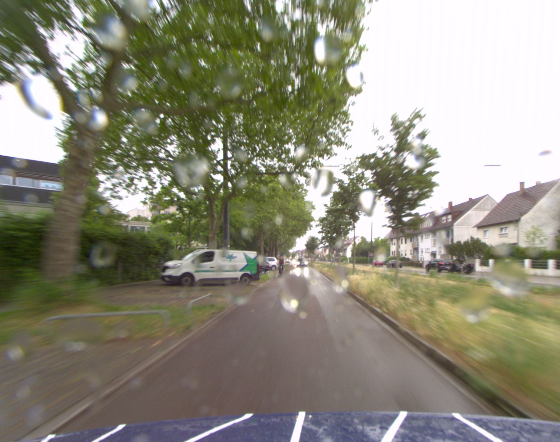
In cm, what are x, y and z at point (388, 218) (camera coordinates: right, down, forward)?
(358, -8, 972)

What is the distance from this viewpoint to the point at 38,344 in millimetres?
5113

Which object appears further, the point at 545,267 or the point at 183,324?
the point at 545,267

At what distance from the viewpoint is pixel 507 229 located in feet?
116

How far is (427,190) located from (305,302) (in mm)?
5583

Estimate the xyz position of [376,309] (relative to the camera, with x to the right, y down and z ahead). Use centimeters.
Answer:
(283, 258, 833)

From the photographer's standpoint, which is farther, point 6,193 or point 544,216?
point 6,193

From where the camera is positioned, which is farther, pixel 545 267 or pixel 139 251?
pixel 545 267

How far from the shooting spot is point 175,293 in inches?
514

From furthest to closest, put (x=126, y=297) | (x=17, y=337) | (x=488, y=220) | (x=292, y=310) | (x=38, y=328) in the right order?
(x=488, y=220)
(x=126, y=297)
(x=292, y=310)
(x=38, y=328)
(x=17, y=337)

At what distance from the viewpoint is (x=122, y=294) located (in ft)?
39.5

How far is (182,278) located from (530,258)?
2959 centimetres

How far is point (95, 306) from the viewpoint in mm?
7323

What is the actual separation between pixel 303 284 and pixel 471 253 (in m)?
26.6

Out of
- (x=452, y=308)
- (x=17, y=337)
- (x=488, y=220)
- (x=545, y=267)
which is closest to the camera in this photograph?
(x=17, y=337)

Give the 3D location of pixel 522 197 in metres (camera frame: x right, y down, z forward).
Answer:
(31.29, -3.05, 37.06)

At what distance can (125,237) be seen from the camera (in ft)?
51.0

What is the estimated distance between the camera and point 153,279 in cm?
1770

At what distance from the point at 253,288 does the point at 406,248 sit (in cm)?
5955

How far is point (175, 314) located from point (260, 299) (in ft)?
14.2

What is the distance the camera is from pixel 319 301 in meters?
11.4

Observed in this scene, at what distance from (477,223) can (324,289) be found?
42775 mm

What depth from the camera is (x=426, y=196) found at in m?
8.38
